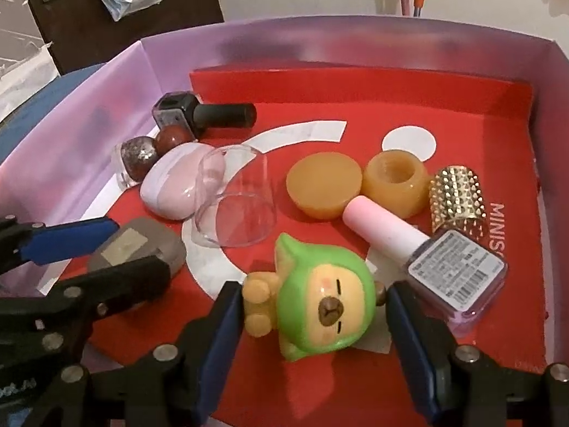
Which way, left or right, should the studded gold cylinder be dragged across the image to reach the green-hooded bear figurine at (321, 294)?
left
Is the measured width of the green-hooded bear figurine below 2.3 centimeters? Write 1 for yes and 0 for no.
0
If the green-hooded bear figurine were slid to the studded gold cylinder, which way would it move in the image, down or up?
up
